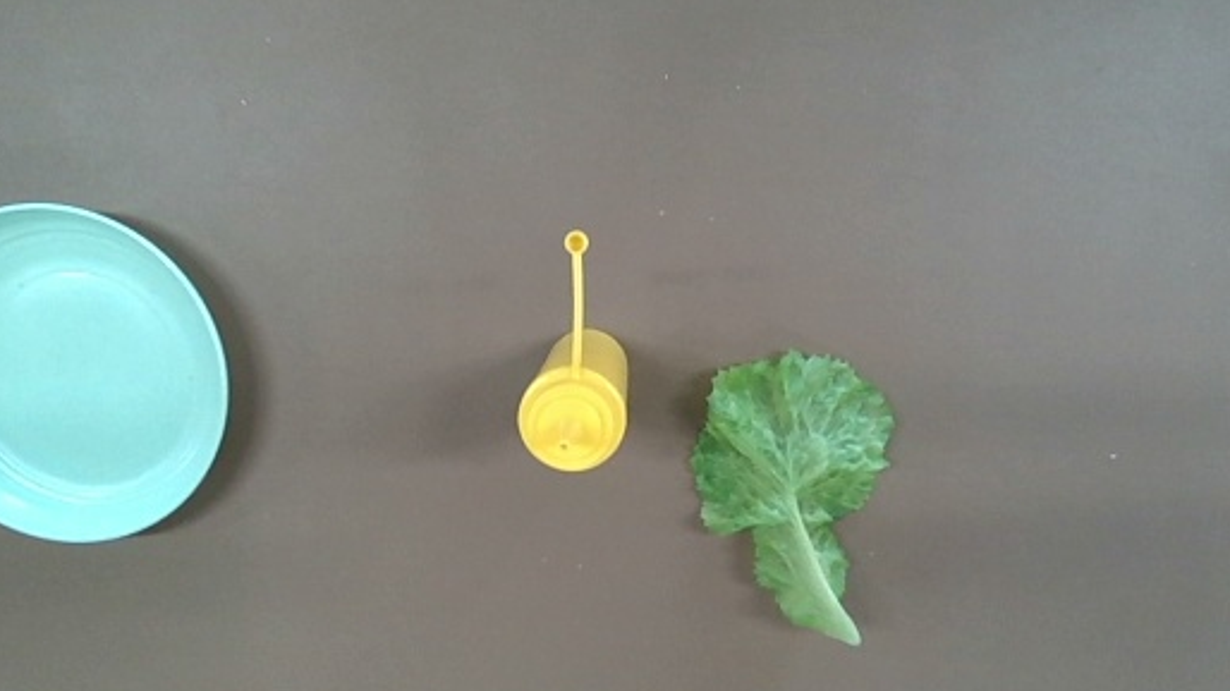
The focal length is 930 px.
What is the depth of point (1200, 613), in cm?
56.2
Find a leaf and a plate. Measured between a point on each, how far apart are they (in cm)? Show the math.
Leaf: at (786, 460), depth ≈ 53.2 cm
Plate: at (53, 350), depth ≈ 54.7 cm
Difference across the image ≈ 43.7 cm
Depth difference = 54.7 - 53.2 = 1.5 cm
Straight-line distance = sqrt(difference across the image^2 + depth difference^2) = sqrt(43.7^2 + 1.5^2) = 43.7 cm
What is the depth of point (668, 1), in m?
0.502
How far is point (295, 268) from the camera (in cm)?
53.9
